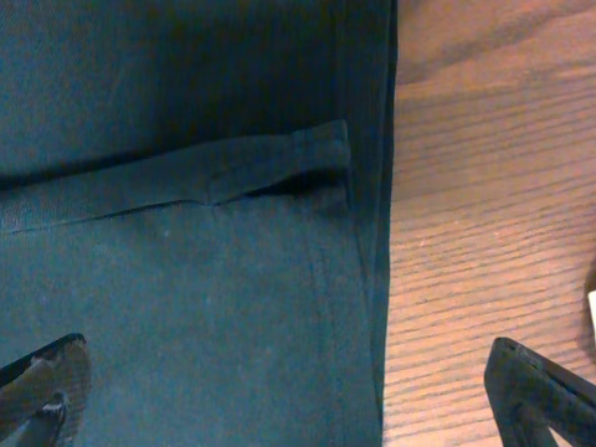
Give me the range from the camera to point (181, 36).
The depth is 137mm.

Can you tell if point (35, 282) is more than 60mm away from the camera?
Yes

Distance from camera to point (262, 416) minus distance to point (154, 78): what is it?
Point (262, 416) is farther by 25mm.

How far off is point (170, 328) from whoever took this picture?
Roughly 154mm from the viewpoint.

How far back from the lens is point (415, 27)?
About 146mm.

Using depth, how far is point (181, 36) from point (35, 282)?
My estimate is 104mm.

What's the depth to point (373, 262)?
158mm, roughly.

